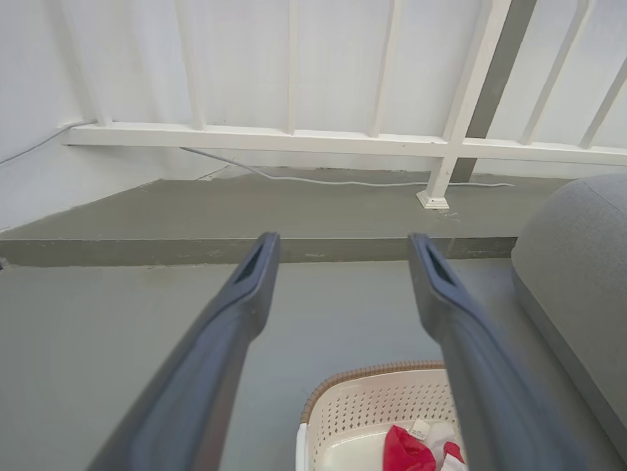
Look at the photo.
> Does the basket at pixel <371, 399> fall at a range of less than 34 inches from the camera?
Yes
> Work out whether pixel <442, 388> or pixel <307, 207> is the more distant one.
Pixel <307, 207>
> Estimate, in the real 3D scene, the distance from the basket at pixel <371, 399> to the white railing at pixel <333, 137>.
Approximately 20.7 inches
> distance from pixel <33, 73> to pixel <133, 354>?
Approximately 21.3 inches
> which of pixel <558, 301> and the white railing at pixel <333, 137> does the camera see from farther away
The white railing at pixel <333, 137>
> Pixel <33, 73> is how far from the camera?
Approximately 22.5 inches
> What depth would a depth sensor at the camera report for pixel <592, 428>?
Approximately 19.7 inches
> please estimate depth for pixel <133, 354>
Approximately 22.4 inches
